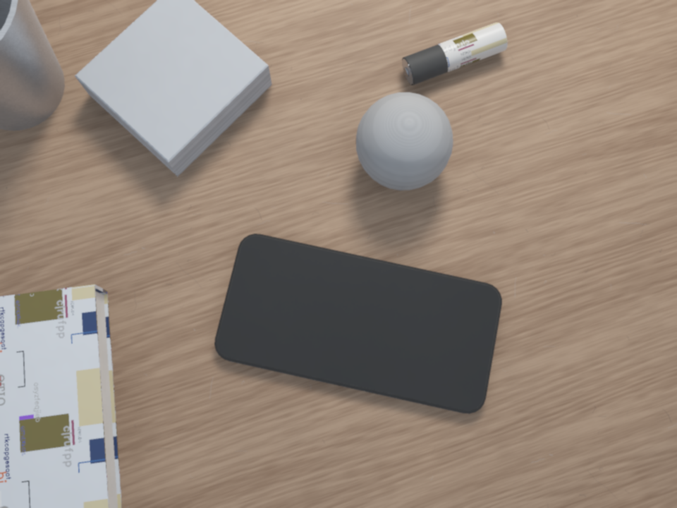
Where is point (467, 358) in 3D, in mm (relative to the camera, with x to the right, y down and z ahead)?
(74, 60, 415)

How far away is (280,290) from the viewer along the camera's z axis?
422 millimetres

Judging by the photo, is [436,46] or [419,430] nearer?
[419,430]

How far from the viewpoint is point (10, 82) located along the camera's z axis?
1.276 ft

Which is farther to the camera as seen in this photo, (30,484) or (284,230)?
(284,230)

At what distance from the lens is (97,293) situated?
16.39 inches

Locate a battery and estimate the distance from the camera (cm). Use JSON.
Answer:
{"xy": [454, 53], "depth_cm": 44.6}

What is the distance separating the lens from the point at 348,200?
443 mm

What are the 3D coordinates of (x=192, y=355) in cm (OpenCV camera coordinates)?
(-8.5, 6.0, 42.2)

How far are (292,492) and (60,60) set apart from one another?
1.002 feet

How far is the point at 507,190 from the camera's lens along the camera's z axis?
446 mm

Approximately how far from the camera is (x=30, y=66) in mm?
396

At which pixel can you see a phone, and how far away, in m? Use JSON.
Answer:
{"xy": [360, 323], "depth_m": 0.419}

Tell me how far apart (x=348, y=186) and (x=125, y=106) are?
0.142m

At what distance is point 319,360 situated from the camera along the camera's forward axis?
16.30 inches

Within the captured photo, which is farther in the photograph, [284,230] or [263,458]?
[284,230]

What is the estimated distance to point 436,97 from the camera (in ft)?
1.504

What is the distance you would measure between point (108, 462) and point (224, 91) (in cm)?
22.2

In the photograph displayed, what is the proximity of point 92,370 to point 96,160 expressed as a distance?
0.133 metres
